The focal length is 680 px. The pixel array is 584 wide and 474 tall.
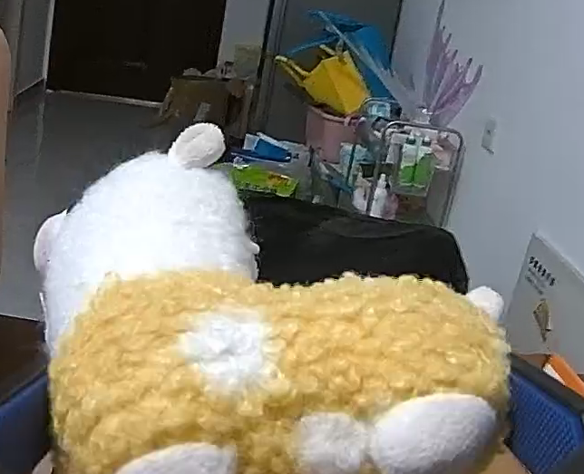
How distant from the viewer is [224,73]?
445.7 cm

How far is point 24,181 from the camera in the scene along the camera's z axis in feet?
9.52

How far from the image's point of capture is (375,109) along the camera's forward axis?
7.428 ft

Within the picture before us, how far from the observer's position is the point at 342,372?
11.9cm

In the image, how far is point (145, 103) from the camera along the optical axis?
461.3 centimetres

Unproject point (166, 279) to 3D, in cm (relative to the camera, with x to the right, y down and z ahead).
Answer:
(-2.6, 0.9, 13.7)

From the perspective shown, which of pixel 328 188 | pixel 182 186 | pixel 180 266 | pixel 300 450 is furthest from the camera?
pixel 328 188

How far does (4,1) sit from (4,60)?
3.63 meters

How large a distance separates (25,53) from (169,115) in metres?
1.05

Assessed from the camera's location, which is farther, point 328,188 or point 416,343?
point 328,188

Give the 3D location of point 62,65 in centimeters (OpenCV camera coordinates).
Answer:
(-162.4, -119.6, 449.2)

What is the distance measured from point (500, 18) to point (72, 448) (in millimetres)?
1943

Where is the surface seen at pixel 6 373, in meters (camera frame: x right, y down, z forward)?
(-0.199, 0.098, 0.441)

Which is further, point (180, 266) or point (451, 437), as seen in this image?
point (180, 266)

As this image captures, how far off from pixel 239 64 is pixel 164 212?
451.1 cm

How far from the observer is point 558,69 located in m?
1.47

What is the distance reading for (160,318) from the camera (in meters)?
0.12

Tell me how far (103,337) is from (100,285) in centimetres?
1.9

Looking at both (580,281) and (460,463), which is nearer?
(460,463)

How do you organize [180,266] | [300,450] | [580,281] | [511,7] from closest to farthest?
[300,450]
[180,266]
[580,281]
[511,7]

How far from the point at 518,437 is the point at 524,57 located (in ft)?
5.57

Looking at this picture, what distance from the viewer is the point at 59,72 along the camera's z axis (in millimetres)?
4506

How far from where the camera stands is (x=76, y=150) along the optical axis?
3434 millimetres
